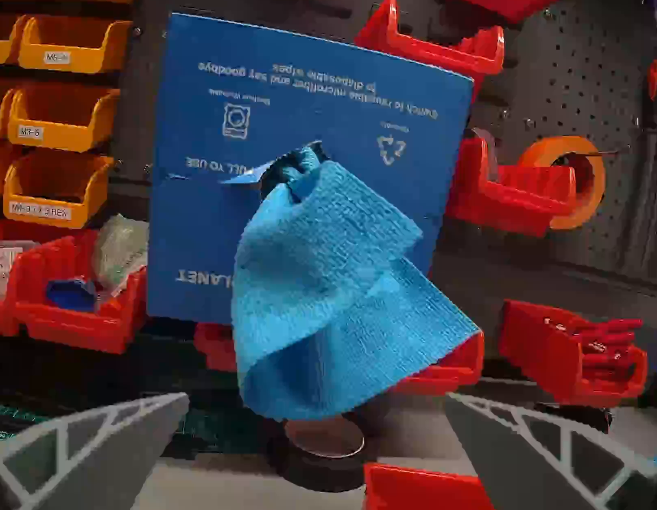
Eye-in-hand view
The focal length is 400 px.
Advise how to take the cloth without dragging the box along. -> Pinch the cloth and pull gently while steadying the box
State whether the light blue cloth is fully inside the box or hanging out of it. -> hanging out
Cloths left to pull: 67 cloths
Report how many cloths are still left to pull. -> 67 cloths
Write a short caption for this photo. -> Gripper facing a microfiber cloth dispenser
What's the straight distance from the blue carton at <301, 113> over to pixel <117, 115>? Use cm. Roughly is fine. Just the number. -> 32
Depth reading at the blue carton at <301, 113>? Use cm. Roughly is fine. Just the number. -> 23
